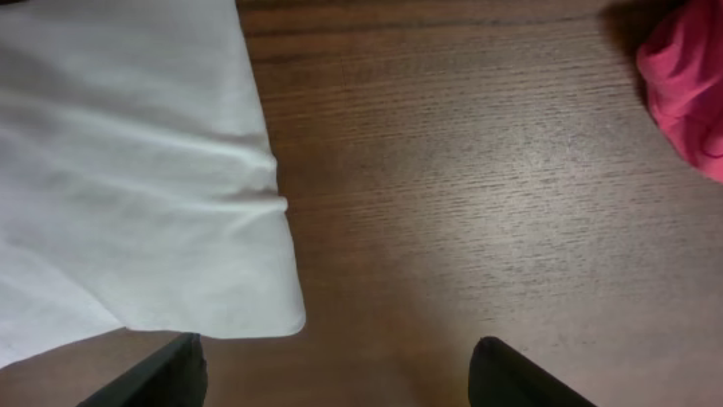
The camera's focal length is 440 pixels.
| distance camera to the spot at pixel (435, 378) | 0.28 metres |
| range the spot at pixel (342, 24) to the spot at pixel (89, 380) | 0.24 metres |
| the spot at pixel (89, 380) distance to camera | 0.24 metres |
| the spot at pixel (246, 226) distance from lens | 0.19 metres |
| farther from camera (the spot at pixel (598, 186) vs the spot at pixel (342, 24)) | the spot at pixel (598, 186) |
| closest between the spot at pixel (148, 265) and the spot at pixel (315, 317) | the spot at pixel (148, 265) |
